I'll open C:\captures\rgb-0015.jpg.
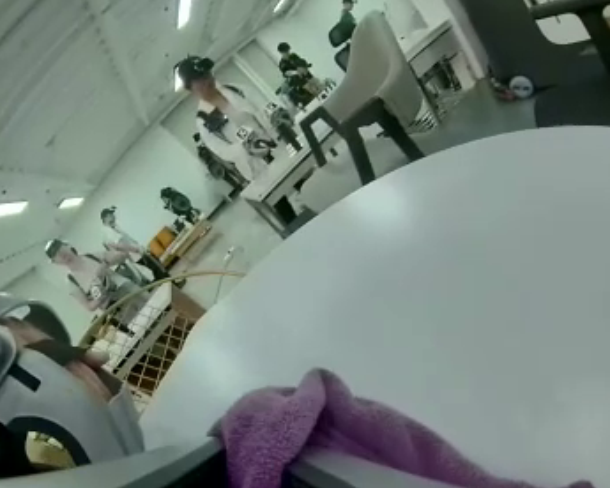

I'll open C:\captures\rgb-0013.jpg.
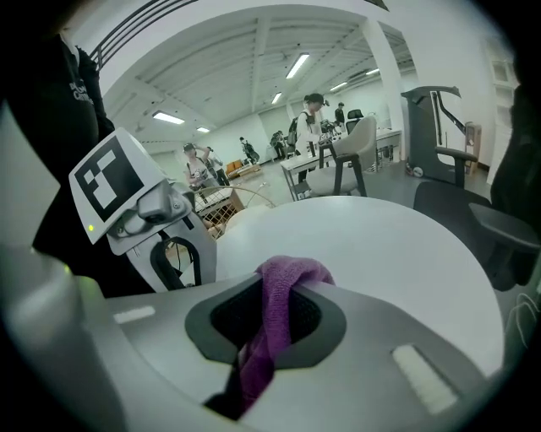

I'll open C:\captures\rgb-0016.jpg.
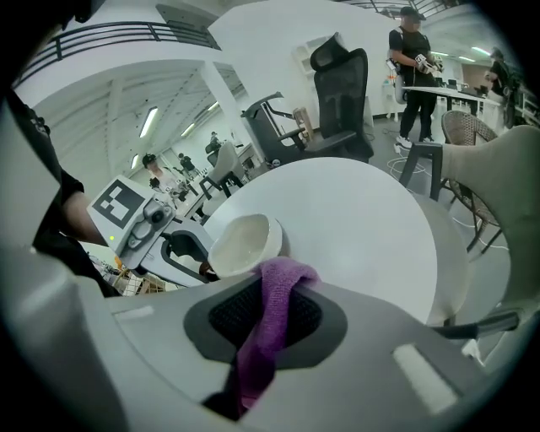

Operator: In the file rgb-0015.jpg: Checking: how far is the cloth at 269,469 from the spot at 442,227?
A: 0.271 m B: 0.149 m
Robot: B
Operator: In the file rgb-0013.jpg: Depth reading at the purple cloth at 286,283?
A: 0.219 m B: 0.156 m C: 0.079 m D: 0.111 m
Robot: C
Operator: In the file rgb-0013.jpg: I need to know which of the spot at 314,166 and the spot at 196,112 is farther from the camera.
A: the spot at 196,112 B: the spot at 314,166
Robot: A
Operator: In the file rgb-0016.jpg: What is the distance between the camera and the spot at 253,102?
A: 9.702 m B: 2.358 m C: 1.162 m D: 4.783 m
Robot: B
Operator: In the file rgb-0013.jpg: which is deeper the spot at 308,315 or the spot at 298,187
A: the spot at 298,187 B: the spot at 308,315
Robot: A
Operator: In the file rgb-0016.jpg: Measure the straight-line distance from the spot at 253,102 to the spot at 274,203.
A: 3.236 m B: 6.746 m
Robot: A
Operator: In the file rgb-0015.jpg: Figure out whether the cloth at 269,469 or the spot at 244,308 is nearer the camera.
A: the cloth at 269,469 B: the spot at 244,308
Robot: A
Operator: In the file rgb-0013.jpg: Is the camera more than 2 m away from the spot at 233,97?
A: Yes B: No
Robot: A
